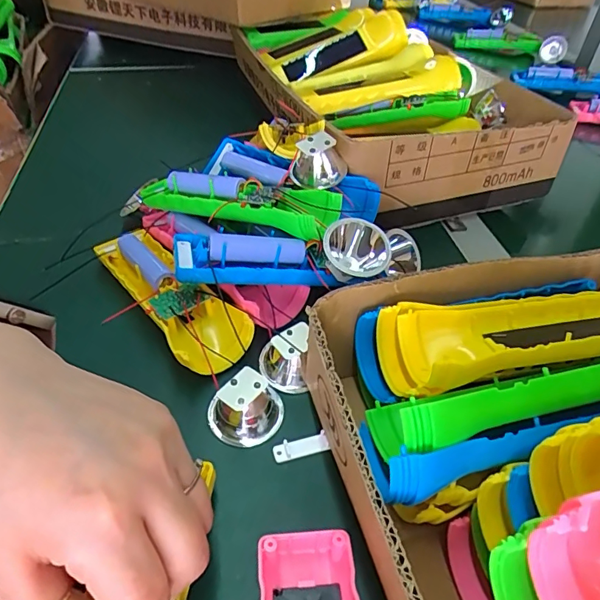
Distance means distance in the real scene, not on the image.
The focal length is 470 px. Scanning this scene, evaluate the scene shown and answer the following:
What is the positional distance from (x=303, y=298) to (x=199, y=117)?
1.260ft

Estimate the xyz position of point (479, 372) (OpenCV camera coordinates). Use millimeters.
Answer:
(81, 32, 210)

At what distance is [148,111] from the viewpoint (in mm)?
630

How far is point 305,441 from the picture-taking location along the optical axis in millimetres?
265

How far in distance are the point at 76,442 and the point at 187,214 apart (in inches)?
9.22

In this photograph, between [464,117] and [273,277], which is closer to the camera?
[273,277]

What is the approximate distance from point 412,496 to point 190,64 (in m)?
0.654

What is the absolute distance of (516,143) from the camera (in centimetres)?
36.9

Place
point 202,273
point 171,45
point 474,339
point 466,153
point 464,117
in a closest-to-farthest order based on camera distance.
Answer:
point 474,339 < point 202,273 < point 466,153 < point 464,117 < point 171,45

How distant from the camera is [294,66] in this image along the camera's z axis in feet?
1.590

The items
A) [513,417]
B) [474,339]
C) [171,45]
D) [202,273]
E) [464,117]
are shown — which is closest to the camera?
[513,417]

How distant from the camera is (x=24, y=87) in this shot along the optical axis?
66.7 centimetres

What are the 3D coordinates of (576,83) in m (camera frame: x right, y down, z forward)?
(0.382, -0.299, 0.644)

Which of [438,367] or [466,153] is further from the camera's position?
[466,153]

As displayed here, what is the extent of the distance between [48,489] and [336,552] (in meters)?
0.133

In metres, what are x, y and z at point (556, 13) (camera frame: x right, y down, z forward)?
(0.526, -0.588, 0.957)

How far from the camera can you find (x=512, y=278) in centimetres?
27.4

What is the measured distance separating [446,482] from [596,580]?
69 millimetres

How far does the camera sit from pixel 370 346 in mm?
258

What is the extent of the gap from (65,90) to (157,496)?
2.102 ft

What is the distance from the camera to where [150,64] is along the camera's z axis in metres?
0.669

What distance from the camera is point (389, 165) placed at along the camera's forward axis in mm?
357

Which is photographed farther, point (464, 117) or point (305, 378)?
point (464, 117)
